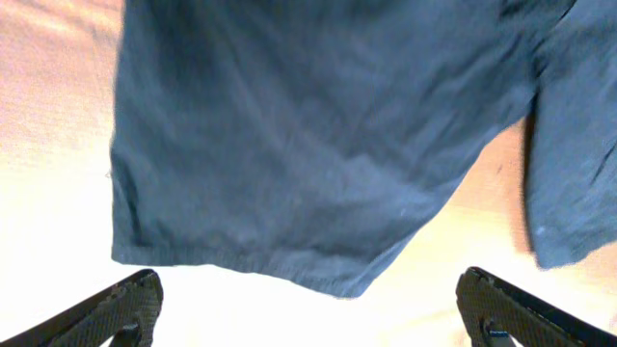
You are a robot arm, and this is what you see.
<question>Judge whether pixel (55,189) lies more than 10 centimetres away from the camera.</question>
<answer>Yes.</answer>
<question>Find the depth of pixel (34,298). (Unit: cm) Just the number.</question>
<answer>20.8</answer>
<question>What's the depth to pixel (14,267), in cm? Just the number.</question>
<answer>19.9</answer>
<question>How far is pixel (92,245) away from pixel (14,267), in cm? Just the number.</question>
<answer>4.6</answer>
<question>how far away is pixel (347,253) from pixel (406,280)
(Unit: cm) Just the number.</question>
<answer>7.1</answer>
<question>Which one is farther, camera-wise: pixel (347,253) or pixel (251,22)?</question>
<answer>pixel (347,253)</answer>
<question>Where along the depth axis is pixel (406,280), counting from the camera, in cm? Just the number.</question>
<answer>28.7</answer>
